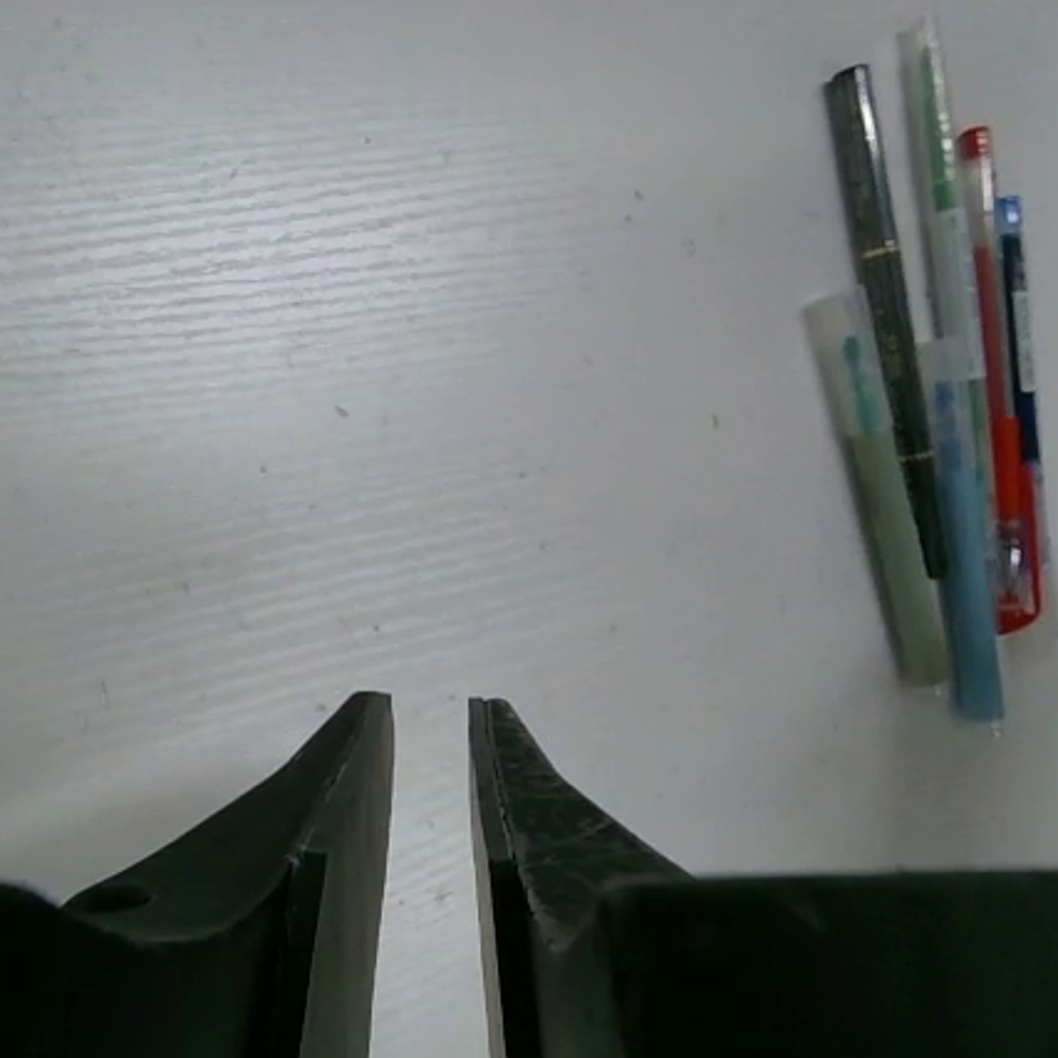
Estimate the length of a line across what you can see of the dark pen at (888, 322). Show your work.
True span ~ 14.0 cm
Opposite edges: (845, 72), (932, 575)
Span in the image = sqrt((932 - 845)**2 + (575 - 72)**2) = 510 px
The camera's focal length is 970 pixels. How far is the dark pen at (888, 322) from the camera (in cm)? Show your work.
Depth = focal length * true span / span in the image = 970 * 14.0 / 510 = 26.6 cm
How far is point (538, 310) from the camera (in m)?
0.23
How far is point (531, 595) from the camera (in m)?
0.23
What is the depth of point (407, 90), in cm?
21.0
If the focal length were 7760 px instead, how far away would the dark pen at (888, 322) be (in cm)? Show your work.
Depth = focal length * true span / span in the image = 7760 * 14.0 / 510 = 213.0 cm
